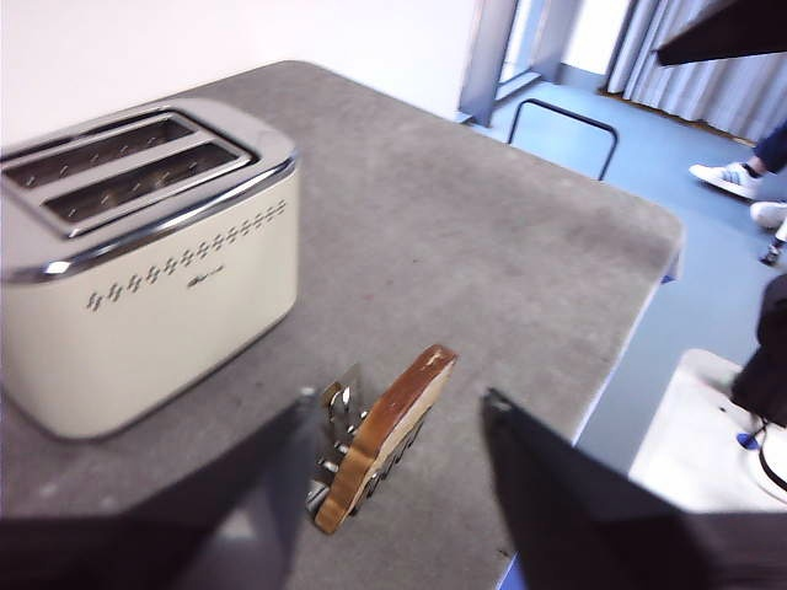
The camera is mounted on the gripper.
Query: distance left right from fingers to the rack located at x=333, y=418? Use centimetres.
Result: left 5.9
Query: To line the tool tip up with the rack, do you move up or down in the image?
Result: down
Query: sideways + vertical offset from gripper axis to the bread
Use centimetres.
Result: left 0.7, down 11.0
Query: How far to go forward till I'm level with the toaster? Use centimetres. Digits only.
Result: 23.9
Query: Sideways adjustment for the toaster? Use centimetres.
Result: left 16.8
